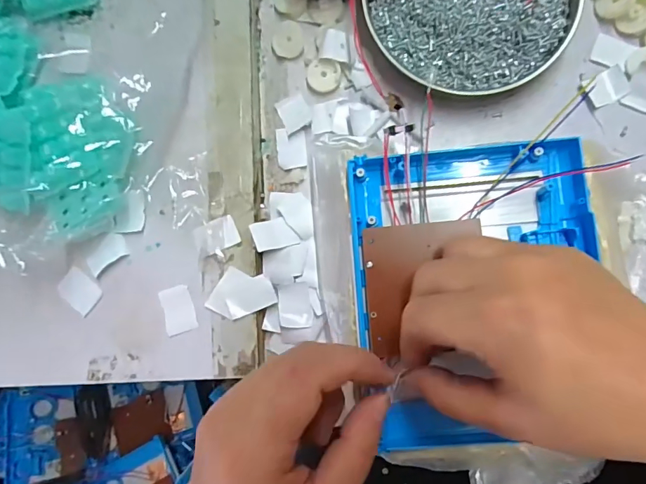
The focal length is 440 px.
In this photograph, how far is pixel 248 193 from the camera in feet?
0.952

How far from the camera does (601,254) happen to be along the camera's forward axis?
22.5cm

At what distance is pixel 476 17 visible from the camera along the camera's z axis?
11.00 inches

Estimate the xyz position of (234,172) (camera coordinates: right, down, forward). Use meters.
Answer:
(-0.058, -0.046, 0.295)

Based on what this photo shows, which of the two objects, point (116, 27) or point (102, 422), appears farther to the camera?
point (102, 422)

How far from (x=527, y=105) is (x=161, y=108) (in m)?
0.244

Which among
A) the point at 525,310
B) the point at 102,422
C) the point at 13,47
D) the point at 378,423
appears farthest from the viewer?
the point at 102,422

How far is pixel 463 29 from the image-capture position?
28.1 centimetres

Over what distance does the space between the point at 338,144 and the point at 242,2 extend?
129 mm

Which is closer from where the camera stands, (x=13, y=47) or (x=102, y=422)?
(x=13, y=47)

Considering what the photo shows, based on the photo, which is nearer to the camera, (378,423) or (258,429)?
(258,429)

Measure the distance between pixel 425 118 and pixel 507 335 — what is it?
7.06 inches

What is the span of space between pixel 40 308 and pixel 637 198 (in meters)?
0.394

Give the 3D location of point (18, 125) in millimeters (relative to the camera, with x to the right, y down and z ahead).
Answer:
(-183, -70, 283)

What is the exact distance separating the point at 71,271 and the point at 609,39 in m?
0.391

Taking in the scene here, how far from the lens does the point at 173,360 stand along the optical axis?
0.941 feet

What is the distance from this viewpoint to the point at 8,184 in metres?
0.290

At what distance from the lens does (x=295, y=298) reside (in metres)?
0.287

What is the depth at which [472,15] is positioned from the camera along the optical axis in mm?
280

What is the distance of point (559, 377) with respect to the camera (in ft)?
0.478

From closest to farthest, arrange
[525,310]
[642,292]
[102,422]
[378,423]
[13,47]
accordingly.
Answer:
[525,310] → [378,423] → [642,292] → [13,47] → [102,422]

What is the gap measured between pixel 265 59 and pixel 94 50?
0.116 meters

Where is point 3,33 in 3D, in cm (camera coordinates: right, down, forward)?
(-21.2, -14.0, 31.3)
